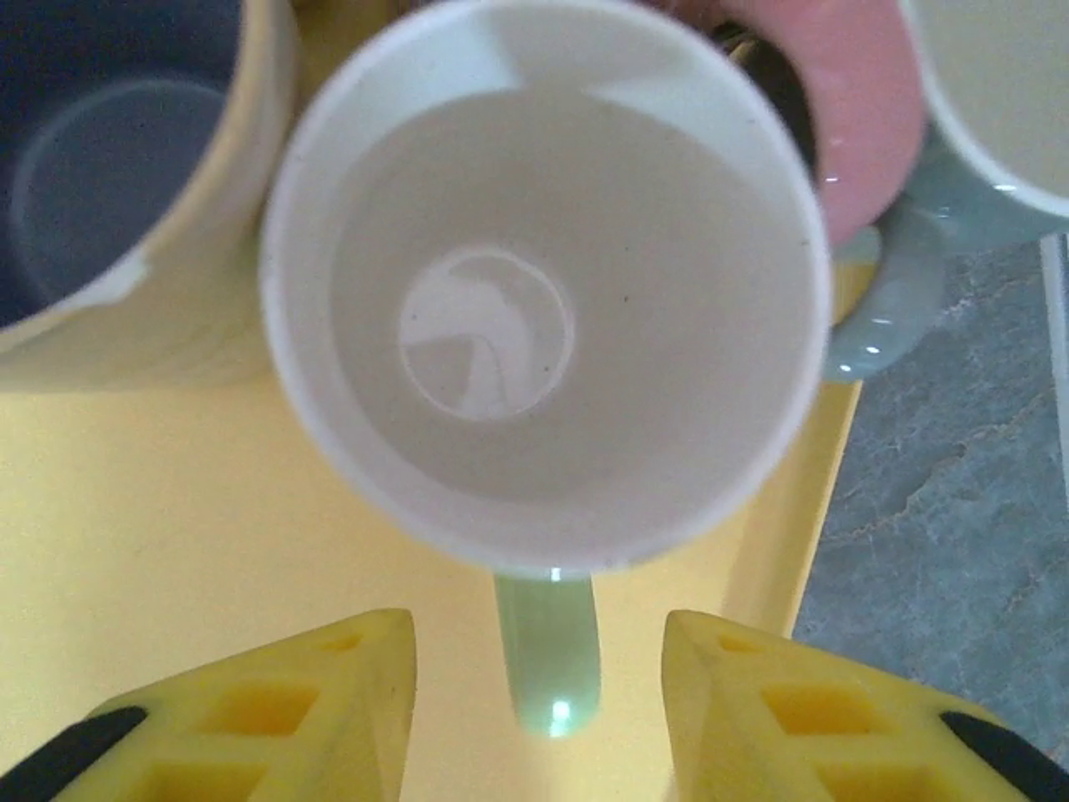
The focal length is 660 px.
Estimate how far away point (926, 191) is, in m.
0.116
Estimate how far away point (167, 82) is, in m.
0.164
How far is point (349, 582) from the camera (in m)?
0.185
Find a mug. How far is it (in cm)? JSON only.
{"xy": [547, 341], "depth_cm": 17.3}
